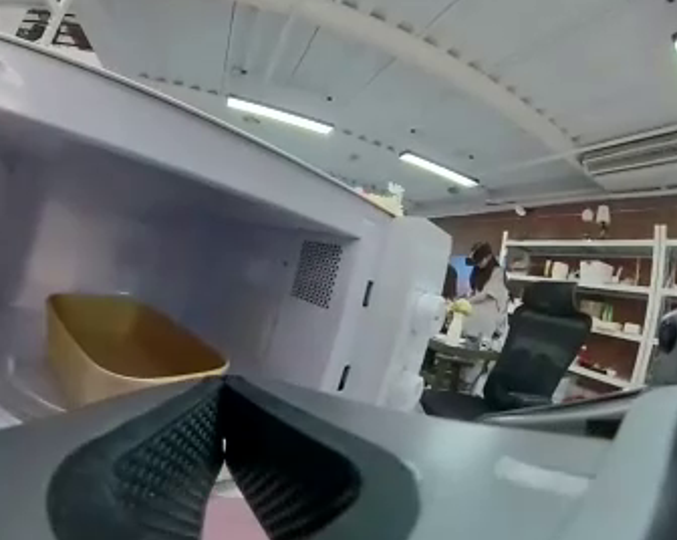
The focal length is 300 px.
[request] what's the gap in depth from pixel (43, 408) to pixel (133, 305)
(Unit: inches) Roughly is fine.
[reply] About 5 inches.
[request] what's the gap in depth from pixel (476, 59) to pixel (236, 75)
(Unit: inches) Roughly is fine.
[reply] About 22 inches.
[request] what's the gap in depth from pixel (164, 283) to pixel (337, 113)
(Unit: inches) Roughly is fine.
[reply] About 127 inches.
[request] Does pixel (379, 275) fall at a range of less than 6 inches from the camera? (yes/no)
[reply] No.
